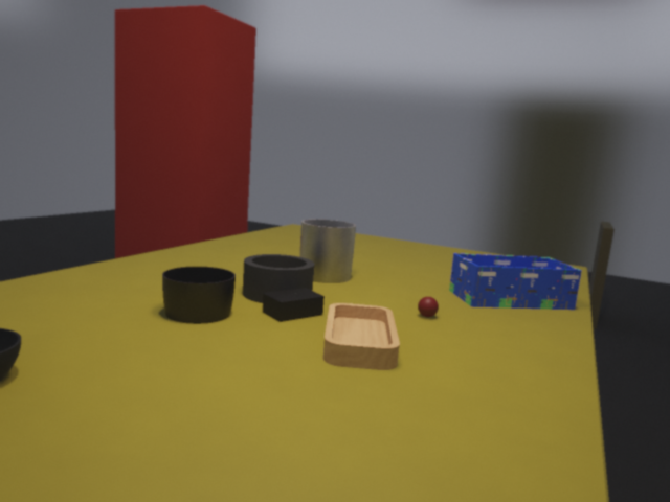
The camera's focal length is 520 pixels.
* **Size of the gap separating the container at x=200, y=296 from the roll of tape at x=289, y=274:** 4.3 cm
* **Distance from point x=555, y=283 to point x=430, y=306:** 21.9 cm
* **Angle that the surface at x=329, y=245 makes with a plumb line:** 1 deg
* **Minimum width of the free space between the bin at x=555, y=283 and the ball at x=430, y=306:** 8.2 cm
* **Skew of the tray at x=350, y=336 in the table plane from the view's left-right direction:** 88 deg
